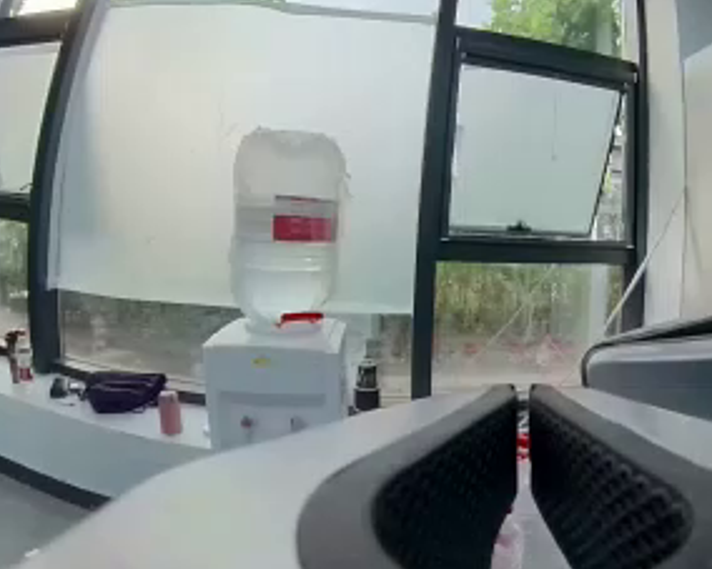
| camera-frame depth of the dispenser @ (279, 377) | 0.91m |
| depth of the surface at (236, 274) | 0.95m |
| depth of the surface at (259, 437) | 0.93m |
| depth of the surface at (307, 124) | 1.48m |
